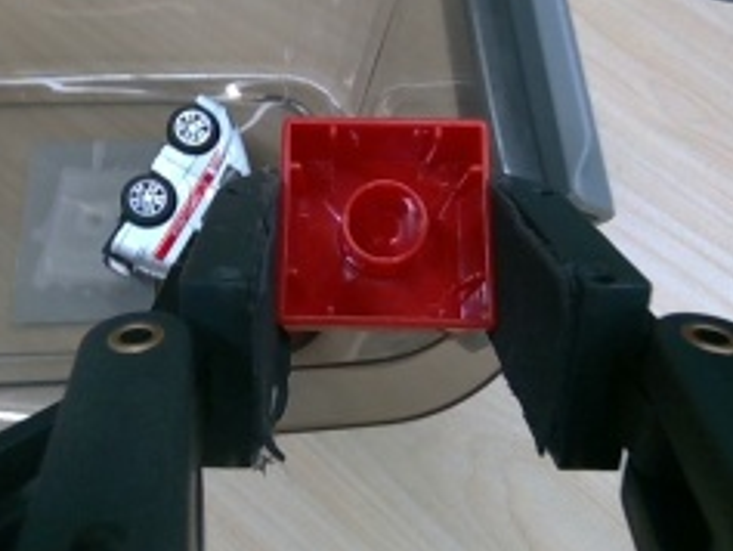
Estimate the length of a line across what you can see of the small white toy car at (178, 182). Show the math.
Actual size: about 6.0 cm
Edges: (112, 265), (230, 118)
Size in pixels = sqrt((230 - 112)^2 + (265 - 118)^2) = 189 px
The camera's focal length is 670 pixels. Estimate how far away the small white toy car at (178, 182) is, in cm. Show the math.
Depth = focal length * actual size / size in pixels = 670 * 6.0 / 189 = 21.3 cm
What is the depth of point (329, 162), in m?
0.108
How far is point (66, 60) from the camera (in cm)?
28.0
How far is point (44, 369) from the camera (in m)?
0.231
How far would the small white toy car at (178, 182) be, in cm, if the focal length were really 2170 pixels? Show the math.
Depth = focal length * actual size / size in pixels = 2170 * 6.0 / 189 = 68.9 cm
